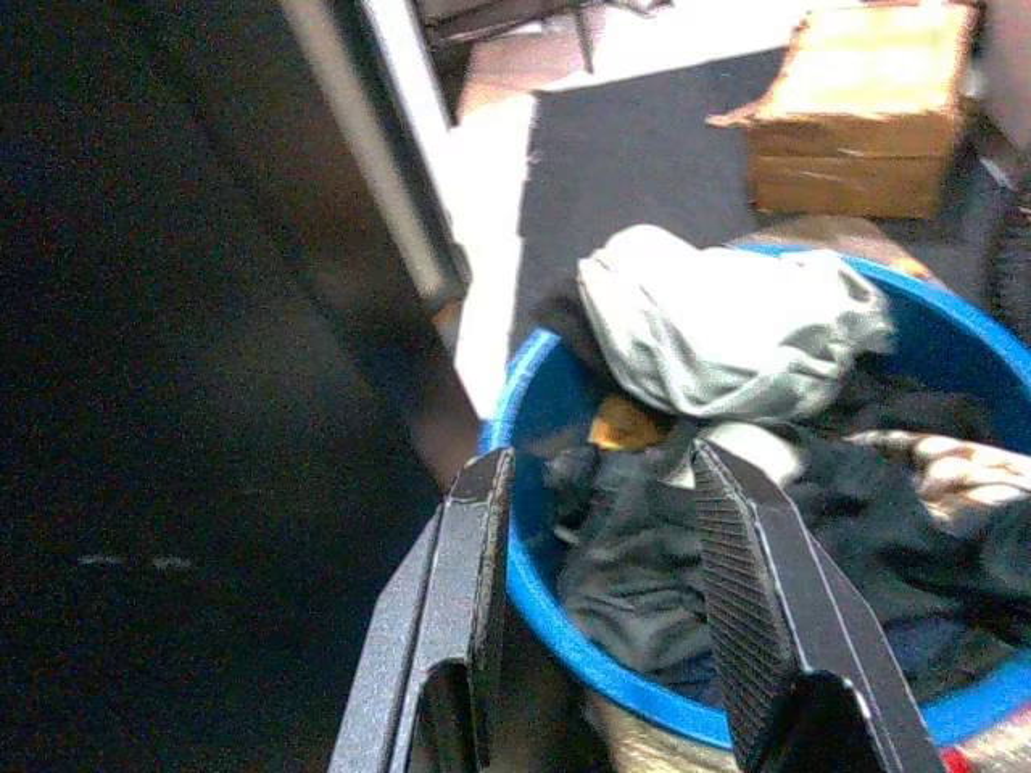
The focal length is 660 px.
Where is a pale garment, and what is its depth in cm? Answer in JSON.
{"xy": [717, 322], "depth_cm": 37.9}
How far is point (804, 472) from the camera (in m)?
0.35
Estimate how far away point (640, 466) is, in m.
0.38
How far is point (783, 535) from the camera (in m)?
0.08
